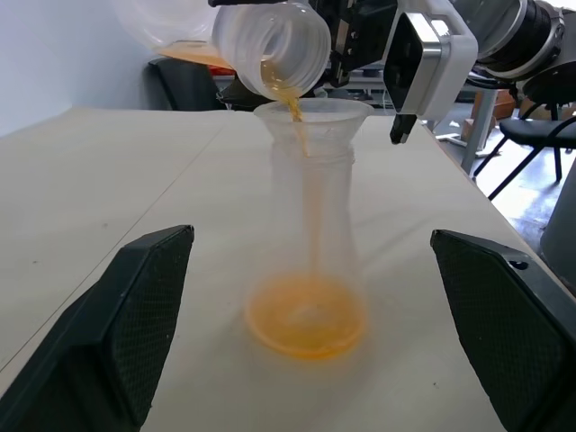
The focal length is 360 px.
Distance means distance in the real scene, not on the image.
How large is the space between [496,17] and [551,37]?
52 millimetres

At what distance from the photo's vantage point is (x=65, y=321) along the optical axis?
0.061 metres

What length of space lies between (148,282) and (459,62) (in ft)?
0.498

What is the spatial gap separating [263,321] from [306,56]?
0.555 feet

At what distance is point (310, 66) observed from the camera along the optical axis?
167 mm

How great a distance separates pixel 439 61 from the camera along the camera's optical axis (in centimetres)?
15.1

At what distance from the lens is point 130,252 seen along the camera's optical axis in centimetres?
7.7

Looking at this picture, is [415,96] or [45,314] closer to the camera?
[415,96]

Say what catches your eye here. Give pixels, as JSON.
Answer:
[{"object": "bottle", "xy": [310, 243]}, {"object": "clear funnel", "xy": [311, 119]}]

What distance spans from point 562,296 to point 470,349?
0.087 feet

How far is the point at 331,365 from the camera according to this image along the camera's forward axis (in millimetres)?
215

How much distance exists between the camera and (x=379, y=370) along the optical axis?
21.2 centimetres

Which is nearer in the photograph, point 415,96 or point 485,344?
point 485,344

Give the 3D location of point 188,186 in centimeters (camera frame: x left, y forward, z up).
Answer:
(12.6, 45.1, 4.0)

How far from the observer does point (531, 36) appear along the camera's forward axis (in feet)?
0.858

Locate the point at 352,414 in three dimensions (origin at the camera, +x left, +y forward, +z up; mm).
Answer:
(-34, 188, -105)

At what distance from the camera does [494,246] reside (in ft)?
0.267

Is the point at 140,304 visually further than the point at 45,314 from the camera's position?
No
